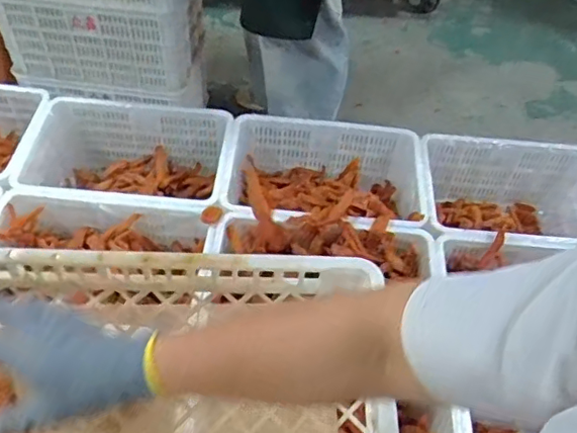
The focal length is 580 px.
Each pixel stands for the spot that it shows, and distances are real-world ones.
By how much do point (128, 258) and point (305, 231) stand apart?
2.642 feet

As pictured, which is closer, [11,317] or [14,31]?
[11,317]

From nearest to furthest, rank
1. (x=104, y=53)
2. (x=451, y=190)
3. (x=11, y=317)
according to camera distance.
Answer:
(x=11, y=317), (x=104, y=53), (x=451, y=190)

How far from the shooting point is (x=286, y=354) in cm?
44.4

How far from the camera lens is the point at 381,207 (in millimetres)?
1435

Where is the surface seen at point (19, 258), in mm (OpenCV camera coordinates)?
(-279, 44, 602)

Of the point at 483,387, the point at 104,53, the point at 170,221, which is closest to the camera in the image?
the point at 483,387

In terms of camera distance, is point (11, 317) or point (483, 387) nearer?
point (483, 387)

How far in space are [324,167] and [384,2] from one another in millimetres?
924

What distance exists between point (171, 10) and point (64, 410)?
1265mm

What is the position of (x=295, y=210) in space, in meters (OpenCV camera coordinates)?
(0.018, -0.014, 1.448)

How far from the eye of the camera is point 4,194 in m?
1.445

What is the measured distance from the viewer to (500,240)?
4.530ft

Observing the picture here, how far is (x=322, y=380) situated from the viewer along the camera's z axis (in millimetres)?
443

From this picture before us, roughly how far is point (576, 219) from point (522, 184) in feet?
0.613

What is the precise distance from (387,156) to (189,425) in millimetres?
1289

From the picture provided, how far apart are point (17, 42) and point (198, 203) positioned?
709mm

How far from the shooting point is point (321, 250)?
138.6 cm

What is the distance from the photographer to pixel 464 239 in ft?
4.571

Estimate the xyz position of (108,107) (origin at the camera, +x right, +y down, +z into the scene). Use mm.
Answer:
(-520, -314, 1671)

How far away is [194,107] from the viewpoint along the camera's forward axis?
1.658 metres

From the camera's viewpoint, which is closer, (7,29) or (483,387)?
(483,387)

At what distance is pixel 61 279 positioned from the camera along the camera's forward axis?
627mm
